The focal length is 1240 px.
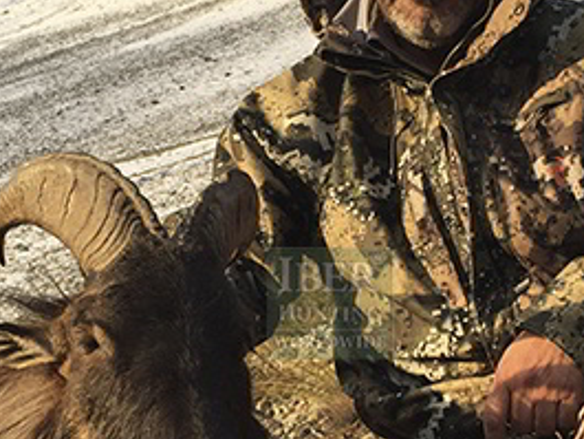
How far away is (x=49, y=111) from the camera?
30941mm

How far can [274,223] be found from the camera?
392cm

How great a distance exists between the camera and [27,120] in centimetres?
3040

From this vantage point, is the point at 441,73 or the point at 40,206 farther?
the point at 441,73

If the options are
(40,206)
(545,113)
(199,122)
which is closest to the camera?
(40,206)

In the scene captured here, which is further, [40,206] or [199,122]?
[199,122]

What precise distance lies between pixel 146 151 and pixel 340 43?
2170 centimetres

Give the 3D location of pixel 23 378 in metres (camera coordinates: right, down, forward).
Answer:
(-0.63, 0.37, 2.92)

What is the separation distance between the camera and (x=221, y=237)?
2.93m

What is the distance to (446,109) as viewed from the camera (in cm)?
367

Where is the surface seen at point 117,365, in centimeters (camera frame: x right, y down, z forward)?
(-37, 31, 266)

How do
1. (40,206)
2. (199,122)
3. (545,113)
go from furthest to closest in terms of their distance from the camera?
(199,122) → (545,113) → (40,206)

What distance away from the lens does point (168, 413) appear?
2.59 metres

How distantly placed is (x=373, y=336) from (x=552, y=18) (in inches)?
43.3

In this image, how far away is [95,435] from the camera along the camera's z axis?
104 inches

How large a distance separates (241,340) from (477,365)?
114 cm

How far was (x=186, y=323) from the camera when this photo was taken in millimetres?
2687

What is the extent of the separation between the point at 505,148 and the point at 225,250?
3.50 ft

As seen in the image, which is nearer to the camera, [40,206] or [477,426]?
[40,206]

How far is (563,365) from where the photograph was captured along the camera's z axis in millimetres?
3103

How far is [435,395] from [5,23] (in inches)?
1660

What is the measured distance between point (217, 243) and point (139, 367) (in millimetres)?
399

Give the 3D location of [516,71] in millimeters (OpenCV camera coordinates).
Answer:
(667, -435, 3695)
